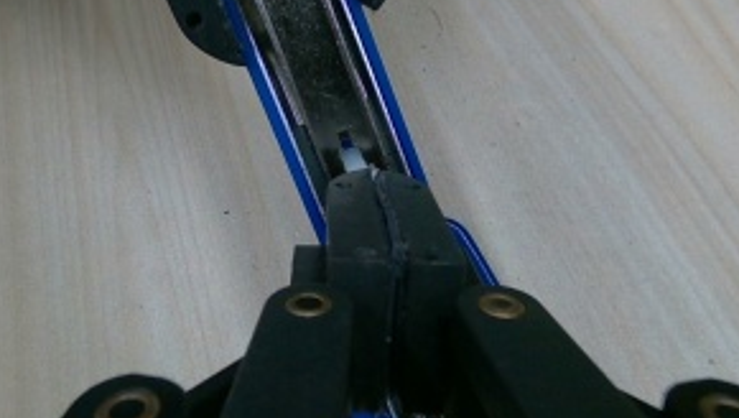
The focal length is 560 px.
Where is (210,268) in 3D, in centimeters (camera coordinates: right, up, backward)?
(-4.7, -1.8, -16.2)

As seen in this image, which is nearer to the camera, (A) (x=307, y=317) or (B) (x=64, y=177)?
(A) (x=307, y=317)

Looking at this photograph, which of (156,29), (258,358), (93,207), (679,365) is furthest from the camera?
(156,29)

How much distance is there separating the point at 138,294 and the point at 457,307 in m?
0.118

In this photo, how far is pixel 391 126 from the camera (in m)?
0.097

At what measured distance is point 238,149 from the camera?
174 millimetres

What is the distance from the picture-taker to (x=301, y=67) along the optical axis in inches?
3.60

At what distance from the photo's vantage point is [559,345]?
66 millimetres

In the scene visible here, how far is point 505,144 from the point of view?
0.171 metres

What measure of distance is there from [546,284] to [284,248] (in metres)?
0.074

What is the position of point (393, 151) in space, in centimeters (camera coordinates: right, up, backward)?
(0.4, 1.0, -9.9)

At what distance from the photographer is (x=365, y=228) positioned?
0.271 feet

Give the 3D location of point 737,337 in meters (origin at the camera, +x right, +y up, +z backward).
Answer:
(0.093, -0.033, -0.150)

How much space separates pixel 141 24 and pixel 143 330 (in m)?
0.111

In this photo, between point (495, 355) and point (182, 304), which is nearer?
point (495, 355)

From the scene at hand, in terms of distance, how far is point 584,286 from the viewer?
0.156m

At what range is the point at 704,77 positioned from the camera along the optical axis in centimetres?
17.6

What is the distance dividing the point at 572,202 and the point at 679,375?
51mm

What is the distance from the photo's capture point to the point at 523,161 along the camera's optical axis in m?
0.169

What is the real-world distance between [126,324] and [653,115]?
0.552 ft

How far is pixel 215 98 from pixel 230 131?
0.014 m

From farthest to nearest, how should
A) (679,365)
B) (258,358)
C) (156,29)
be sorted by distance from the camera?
1. (156,29)
2. (679,365)
3. (258,358)
